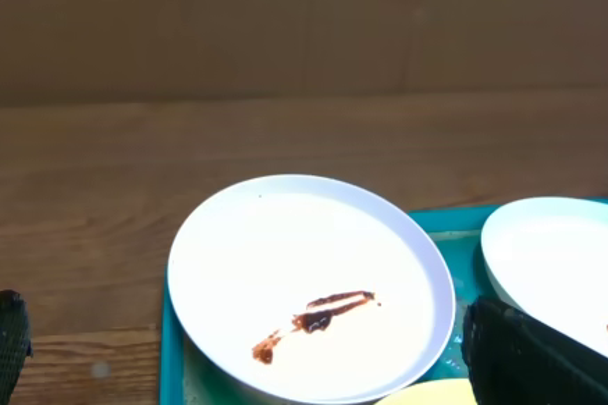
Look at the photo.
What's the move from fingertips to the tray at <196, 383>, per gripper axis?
left 2.8 centimeters, then down 15.6 centimeters, then forward 10.1 centimeters
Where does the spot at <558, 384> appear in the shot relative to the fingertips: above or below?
below
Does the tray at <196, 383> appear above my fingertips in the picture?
no
